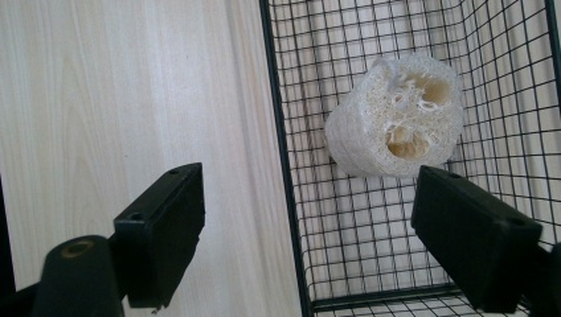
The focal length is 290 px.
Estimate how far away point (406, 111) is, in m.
0.143
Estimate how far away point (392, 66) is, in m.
0.133
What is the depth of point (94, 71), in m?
0.236
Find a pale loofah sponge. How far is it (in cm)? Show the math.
Position in the image: (394, 124)
Opposite edges: (394, 61), (394, 175)
Apparent span = 175 - 61 = 114 px
True span ≈ 5.6 cm
Depth = focal length · true span / apparent span = 290 · 5.6 / 114 = 14.2 cm
